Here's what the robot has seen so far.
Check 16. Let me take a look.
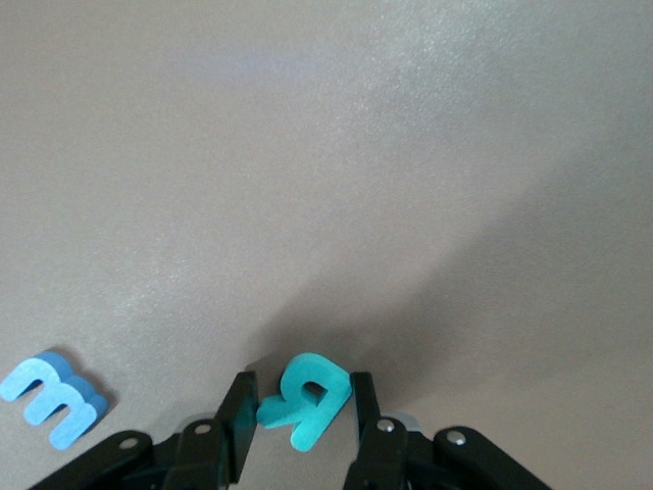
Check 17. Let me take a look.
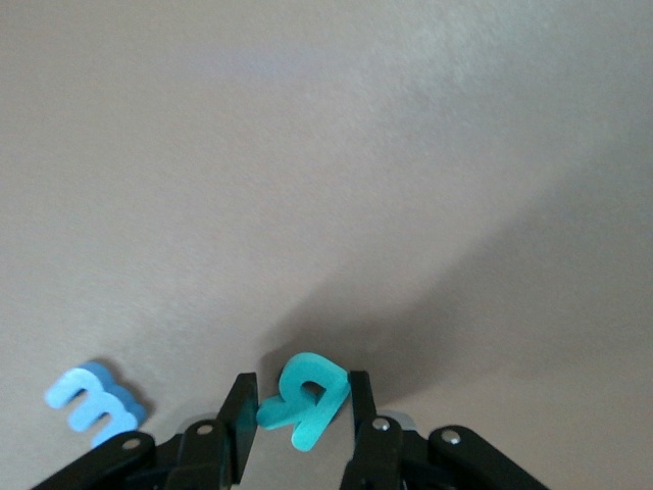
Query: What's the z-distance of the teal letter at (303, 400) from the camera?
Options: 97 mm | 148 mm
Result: 148 mm
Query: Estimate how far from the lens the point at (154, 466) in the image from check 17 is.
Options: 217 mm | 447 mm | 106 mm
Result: 106 mm
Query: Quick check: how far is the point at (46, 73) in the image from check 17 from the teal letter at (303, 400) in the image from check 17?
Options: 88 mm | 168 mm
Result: 168 mm
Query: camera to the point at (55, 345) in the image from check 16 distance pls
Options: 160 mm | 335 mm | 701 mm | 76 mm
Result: 160 mm
